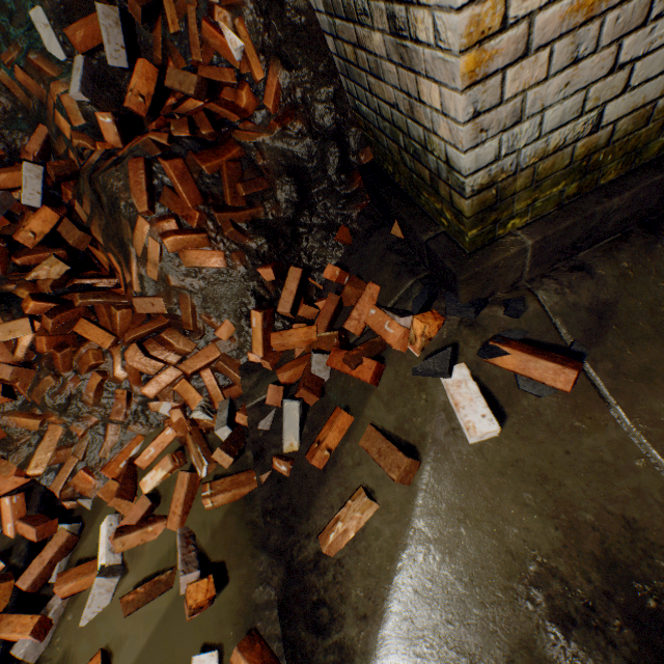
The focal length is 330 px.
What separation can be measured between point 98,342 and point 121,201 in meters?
0.96

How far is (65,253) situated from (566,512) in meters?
3.68

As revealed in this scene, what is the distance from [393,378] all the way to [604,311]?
96cm

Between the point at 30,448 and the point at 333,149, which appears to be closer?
the point at 333,149

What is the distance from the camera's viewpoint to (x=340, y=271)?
2131 millimetres

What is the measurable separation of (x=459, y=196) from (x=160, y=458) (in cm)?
243

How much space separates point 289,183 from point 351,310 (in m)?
0.96

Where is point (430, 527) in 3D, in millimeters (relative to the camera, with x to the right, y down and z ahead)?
(410, 818, 1389)

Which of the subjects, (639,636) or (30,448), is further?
(30,448)

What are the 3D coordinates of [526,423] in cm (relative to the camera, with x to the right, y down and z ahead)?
(83, 39, 142)

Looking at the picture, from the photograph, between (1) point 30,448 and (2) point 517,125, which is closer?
(2) point 517,125

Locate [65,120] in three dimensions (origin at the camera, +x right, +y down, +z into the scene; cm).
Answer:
(-187, -148, 233)

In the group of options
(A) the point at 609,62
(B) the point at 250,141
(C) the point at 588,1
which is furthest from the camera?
(B) the point at 250,141

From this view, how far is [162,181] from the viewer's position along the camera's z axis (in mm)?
1914

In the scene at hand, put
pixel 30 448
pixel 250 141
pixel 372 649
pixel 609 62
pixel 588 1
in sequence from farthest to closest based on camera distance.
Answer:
pixel 30 448 > pixel 250 141 > pixel 372 649 > pixel 609 62 > pixel 588 1

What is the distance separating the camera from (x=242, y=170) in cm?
214

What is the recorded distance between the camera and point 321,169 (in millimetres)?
2168

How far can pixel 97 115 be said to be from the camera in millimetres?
2258

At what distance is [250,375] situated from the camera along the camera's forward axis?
2285mm

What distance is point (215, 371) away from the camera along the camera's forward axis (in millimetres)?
2375

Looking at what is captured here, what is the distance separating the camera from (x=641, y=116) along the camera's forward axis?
123cm

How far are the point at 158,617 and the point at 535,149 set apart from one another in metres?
2.77

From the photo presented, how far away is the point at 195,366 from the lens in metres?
2.37
